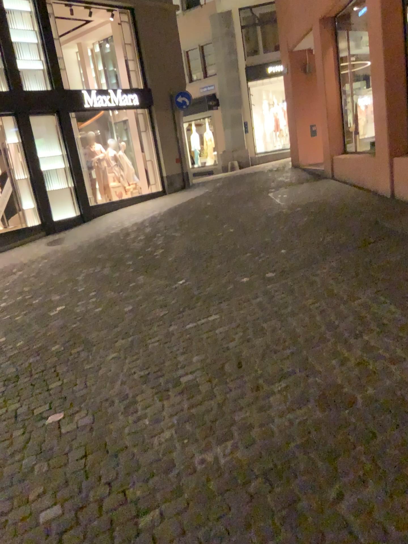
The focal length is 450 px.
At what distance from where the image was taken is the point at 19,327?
498 cm

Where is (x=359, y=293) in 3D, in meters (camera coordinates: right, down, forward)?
(1.23, 0.21, 3.57)

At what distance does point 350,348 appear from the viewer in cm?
280

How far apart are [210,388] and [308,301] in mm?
1309

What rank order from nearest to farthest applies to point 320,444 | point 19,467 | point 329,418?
point 320,444, point 329,418, point 19,467

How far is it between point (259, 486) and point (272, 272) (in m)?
2.85

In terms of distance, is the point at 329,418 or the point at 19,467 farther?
the point at 19,467

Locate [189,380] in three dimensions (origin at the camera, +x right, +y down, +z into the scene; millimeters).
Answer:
(-89, 734, 2906)

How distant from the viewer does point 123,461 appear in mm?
2254

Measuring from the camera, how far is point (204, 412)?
2.50 metres

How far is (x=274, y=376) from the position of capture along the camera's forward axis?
8.86ft

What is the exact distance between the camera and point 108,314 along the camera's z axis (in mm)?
4668

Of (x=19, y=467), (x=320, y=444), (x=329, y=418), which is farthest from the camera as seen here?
(x=19, y=467)

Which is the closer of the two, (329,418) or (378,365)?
(329,418)

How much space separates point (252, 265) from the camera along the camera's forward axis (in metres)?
4.90

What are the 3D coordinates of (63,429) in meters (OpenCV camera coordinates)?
(-0.83, 0.97, 2.69)

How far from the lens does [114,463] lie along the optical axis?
88.7 inches

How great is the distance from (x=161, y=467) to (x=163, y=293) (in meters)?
2.81

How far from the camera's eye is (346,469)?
185 cm

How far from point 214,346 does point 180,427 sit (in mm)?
964

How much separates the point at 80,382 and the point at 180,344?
0.78m

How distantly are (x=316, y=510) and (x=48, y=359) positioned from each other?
278 centimetres
